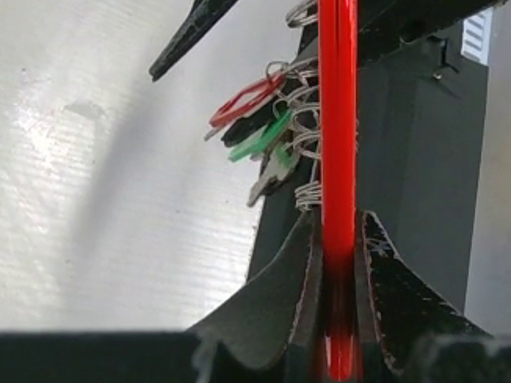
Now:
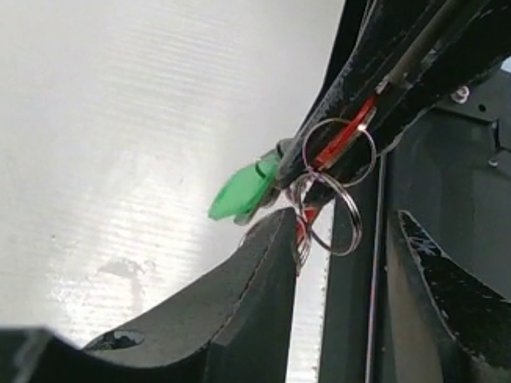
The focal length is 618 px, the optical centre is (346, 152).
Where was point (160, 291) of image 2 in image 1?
[123, 139]
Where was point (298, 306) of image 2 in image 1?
[245, 172]
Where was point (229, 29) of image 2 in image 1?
out of view
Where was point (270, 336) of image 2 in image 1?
on the gripper
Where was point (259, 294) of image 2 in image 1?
on the gripper
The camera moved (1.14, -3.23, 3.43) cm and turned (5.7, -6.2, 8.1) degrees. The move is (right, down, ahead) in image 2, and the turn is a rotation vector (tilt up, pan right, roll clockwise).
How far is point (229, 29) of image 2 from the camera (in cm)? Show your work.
In image 1: out of view, so can't triangulate
Depth by eye ≈ 40.7 cm
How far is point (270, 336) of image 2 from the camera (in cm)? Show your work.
In image 1: it moves with the camera, so can't triangulate
Depth by eye ≈ 9.9 cm
